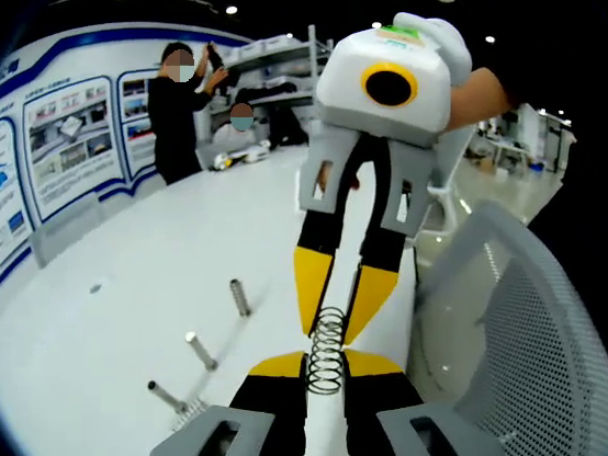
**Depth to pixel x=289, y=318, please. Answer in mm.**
Maybe 285 mm.

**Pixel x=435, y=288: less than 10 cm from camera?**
nope

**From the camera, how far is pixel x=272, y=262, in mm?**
402 mm, roughly.

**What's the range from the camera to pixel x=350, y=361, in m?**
Roughly 0.087 m from the viewpoint.

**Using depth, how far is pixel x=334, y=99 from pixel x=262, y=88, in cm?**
About 261.0 cm, straight-line.

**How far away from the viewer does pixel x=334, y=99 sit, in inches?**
Depth: 4.4 in.

